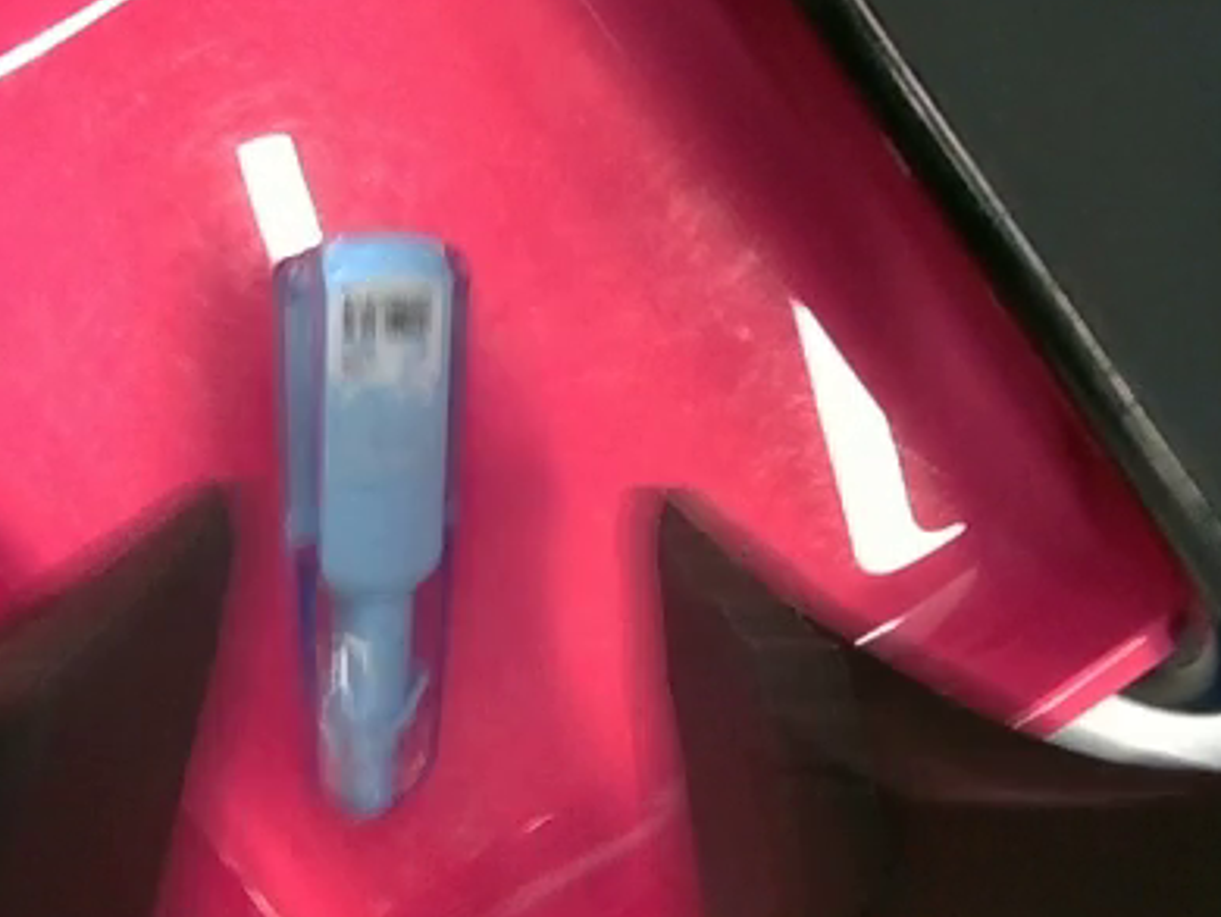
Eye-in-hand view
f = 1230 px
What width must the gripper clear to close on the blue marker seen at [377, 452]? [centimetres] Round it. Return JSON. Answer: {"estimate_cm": 2}
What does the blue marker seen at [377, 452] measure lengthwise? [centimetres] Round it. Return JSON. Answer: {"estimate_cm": 9}
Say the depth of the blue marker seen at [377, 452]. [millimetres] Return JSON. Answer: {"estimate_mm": 167}
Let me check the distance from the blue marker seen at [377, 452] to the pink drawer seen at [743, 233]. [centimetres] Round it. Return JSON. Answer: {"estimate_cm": 6}
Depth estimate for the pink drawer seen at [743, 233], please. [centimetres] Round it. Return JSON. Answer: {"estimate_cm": 18}
